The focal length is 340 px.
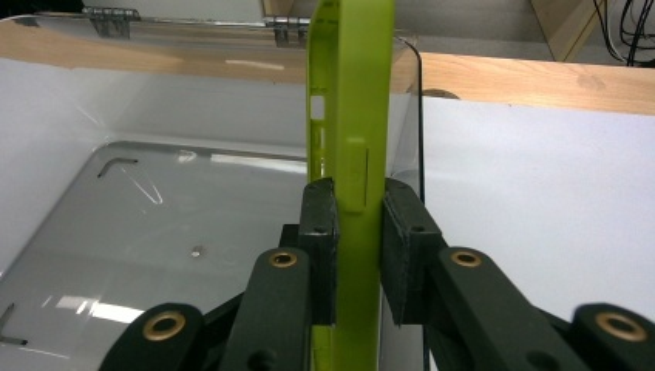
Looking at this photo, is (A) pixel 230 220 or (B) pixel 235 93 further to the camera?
(B) pixel 235 93

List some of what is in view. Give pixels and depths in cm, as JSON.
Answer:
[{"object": "green phone case", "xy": [352, 99], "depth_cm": 7.3}]

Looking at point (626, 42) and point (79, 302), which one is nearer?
point (79, 302)

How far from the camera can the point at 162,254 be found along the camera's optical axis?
20.5cm

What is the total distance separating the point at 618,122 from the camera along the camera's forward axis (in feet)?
0.848

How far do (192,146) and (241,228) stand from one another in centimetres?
8.7

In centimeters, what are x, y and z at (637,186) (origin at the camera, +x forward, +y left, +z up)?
(22.4, -20.8, -0.1)

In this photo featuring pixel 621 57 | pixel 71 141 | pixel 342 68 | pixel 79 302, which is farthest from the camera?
pixel 621 57

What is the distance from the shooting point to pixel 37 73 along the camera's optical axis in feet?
1.042

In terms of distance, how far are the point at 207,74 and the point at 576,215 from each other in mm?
311

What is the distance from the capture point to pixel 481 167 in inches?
9.34

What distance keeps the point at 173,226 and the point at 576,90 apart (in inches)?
14.45

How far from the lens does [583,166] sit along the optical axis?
0.773 ft

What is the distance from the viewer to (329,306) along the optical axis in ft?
0.230

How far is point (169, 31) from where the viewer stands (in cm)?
18.3

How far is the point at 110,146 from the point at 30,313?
0.411ft

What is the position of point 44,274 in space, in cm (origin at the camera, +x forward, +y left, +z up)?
(19.9, 16.9, -5.3)

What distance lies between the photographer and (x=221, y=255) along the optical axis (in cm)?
20.3
